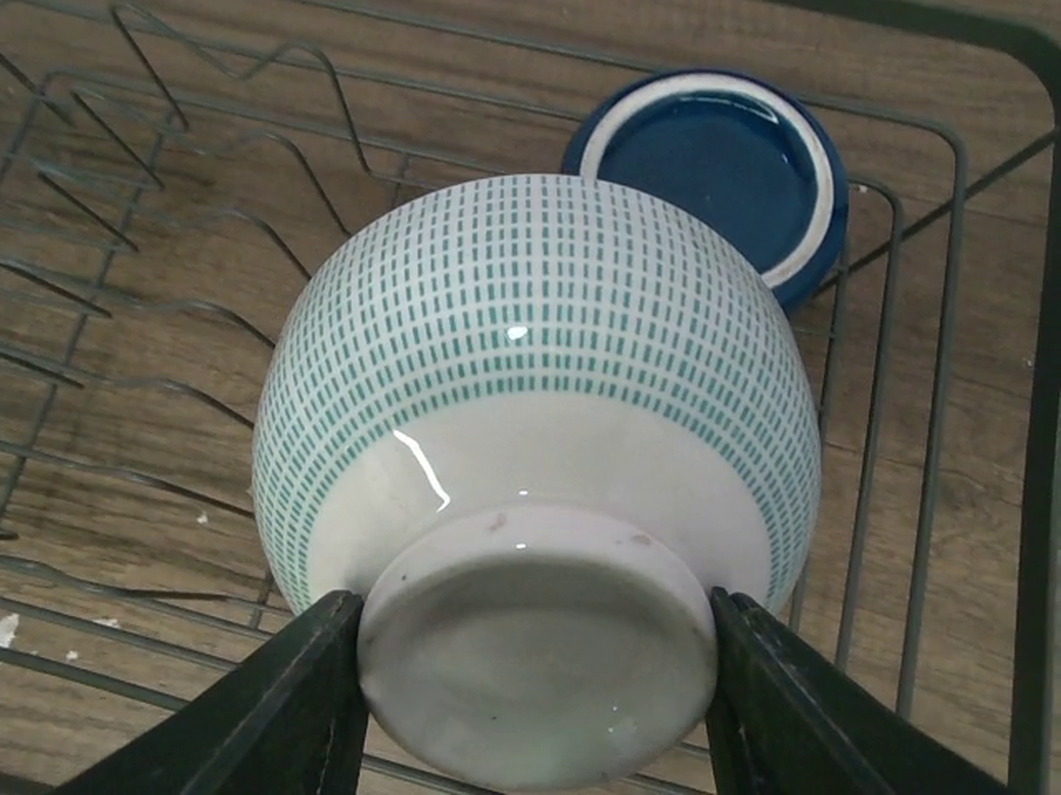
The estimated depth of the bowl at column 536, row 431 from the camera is 8.3 centimetres.
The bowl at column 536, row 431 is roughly 7.8 centimetres across.
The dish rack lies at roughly 30.3 centimetres from the camera.
